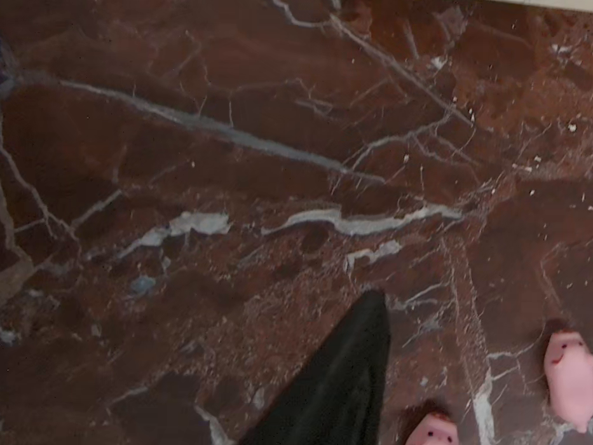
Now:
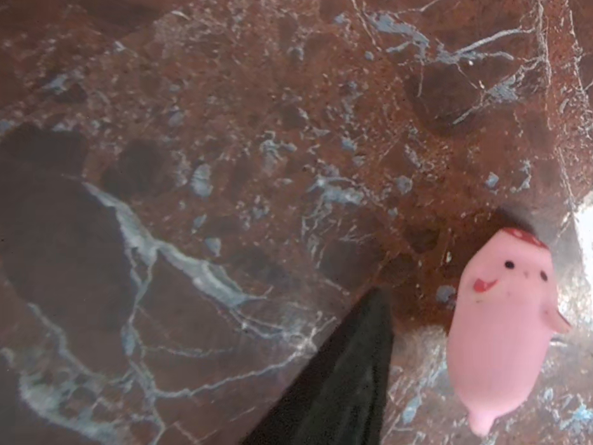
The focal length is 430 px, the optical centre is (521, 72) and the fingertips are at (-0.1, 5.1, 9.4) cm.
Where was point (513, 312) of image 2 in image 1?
out of view
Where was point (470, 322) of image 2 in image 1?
out of view
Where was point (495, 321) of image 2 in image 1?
out of view
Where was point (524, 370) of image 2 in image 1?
out of view
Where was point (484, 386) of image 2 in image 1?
out of view
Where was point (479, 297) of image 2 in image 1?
out of view
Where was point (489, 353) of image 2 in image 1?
out of view
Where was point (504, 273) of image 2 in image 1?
[426, 439]
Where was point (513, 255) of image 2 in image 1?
[433, 428]
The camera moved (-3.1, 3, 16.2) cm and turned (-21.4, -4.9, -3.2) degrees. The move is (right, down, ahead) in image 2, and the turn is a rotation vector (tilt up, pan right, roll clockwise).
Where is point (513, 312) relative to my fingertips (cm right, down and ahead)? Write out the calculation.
Same point in image 1: out of view, so can't triangulate
Depth by eye ≈ 12.2 cm
Right of the camera ≈ -0.2 cm
Down from the camera ≈ 6.4 cm
Offset = (right, down, depth) − fingertips = (-0.2, 6.4, 12.2) − (-0.1, 5.1, 9.4) = (-0.1, 1.3, 2.8) cm
Between the fingers? no
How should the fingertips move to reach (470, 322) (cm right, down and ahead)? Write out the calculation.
Same point in image 1: out of view, so can't triangulate
Depth by eye ≈ 12.3 cm
Right of the camera ≈ -1.5 cm
Down from the camera ≈ 6.7 cm
Offset = (right, down, depth) − fingertips = (-1.5, 6.7, 12.3) − (-0.1, 5.1, 9.4) = (-1.4, 1.6, 2.9) cm
Between the fingers? no
